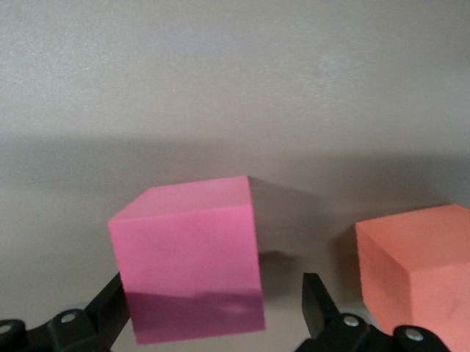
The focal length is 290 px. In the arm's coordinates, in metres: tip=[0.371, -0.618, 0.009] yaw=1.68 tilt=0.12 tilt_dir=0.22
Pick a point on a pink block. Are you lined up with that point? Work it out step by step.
Pink block: at (193, 257)
Going straight down, the gripper lands at: (219, 286)
Error right in the picture ≈ -0.007 m
Error up in the picture ≈ 0.040 m
Picture right, in the arm's axes = (cos(yaw), sin(yaw)) = (cos(1.68), sin(1.68)) = (-0.109, 0.994)
Picture up, in the arm's axes = (-sin(yaw), cos(yaw)) = (-0.994, -0.109)
Move = error right × picture right + error up × picture up = -0.007 × (-0.109, 0.994) + 0.040 × (-0.994, -0.109) = (-0.039, -0.011) m
Goal = tip + move = (0.371, -0.618) + (-0.039, -0.011) = (0.332, -0.629) m
Length of the move = √((-0.039)² + (-0.011)²) = 0.041 m
Lined up (within 0.02 m)? 0.041 ≥ 0.02, so no
